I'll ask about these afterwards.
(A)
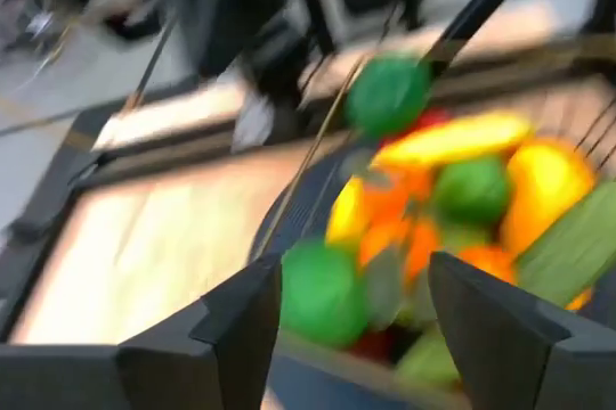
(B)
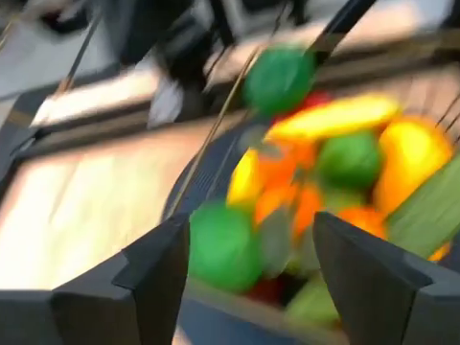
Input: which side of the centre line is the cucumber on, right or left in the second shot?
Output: right
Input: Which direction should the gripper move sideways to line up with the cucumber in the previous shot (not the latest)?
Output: right
